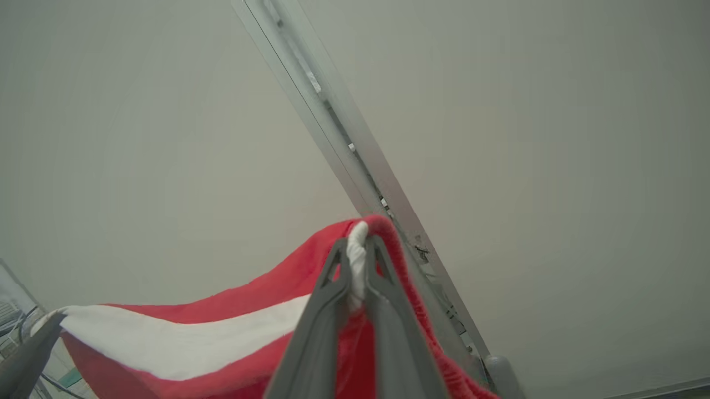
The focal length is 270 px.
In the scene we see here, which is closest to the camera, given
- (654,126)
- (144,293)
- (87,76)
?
(654,126)

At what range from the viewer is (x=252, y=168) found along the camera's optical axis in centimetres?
46.0

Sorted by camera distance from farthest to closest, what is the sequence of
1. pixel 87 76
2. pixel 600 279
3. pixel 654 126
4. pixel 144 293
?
pixel 144 293, pixel 87 76, pixel 600 279, pixel 654 126

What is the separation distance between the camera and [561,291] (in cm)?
38.5

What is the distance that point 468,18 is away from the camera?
0.30 meters

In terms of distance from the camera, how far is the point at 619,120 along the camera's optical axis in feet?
0.98

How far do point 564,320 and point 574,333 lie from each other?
1.12 inches

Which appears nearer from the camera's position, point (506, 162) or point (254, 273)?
point (506, 162)

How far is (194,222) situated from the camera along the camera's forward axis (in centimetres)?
53.4

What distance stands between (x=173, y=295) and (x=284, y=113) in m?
0.50

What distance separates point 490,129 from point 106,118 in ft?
2.06

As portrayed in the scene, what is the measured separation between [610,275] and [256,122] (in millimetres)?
553

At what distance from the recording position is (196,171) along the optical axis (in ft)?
1.61

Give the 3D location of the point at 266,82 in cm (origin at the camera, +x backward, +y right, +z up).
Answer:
(-40.0, -13.1, 20.3)

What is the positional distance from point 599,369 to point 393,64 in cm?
54.4

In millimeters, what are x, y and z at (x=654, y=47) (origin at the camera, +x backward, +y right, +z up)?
(-267, 316, 183)

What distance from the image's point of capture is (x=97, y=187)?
497mm

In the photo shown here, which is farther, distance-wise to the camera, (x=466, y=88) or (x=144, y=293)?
(x=144, y=293)

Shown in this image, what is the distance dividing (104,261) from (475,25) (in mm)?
797

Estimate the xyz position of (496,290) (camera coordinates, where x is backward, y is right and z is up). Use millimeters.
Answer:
(-416, 216, -107)

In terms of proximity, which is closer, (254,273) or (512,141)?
(512,141)

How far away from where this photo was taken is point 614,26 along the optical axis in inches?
10.68

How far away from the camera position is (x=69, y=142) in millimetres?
435
